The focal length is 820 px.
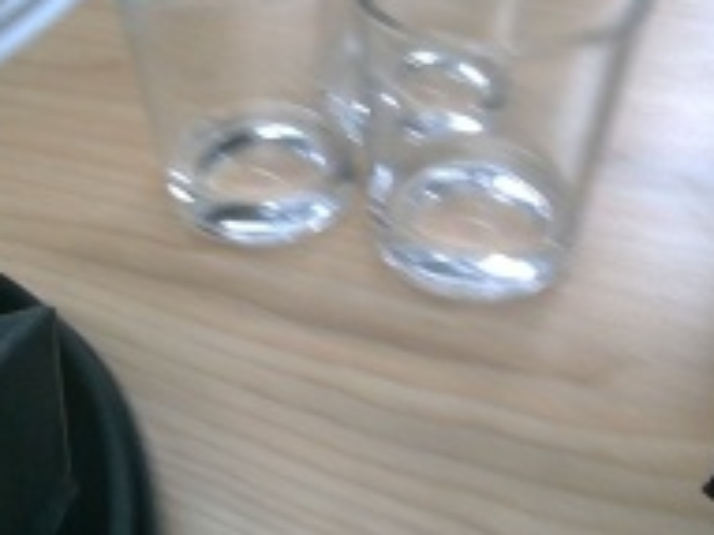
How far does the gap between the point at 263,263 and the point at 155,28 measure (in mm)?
79

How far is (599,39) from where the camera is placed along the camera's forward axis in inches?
7.34

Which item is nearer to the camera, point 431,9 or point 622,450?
point 622,450

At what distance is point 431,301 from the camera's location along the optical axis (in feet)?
0.80

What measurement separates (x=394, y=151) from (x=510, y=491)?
0.09m

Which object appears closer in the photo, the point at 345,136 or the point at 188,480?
the point at 188,480

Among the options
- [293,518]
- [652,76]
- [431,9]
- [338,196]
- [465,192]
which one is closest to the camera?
[293,518]

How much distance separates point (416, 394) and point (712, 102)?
18.3 centimetres

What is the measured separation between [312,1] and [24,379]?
15.4 centimetres

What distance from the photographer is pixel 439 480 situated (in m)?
0.20

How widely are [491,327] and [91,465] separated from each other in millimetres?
119

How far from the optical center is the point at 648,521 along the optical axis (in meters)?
0.19

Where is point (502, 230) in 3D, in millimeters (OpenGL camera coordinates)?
(39, 10, -224)

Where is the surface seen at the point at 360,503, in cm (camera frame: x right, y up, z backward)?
(0.1, -5.7, -19.5)

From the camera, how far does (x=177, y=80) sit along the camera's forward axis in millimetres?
222

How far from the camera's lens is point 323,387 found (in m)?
0.22

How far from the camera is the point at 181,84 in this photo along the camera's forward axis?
22.2 centimetres

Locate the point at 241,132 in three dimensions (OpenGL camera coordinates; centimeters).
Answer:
(-3.3, 3.8, -23.0)

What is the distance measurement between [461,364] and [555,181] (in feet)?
0.18

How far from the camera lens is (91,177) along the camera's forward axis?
0.951 ft

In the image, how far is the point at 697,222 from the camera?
0.27 m

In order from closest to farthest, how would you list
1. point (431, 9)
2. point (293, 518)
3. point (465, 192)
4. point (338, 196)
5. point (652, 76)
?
point (293, 518), point (465, 192), point (431, 9), point (338, 196), point (652, 76)

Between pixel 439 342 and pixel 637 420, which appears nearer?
pixel 637 420
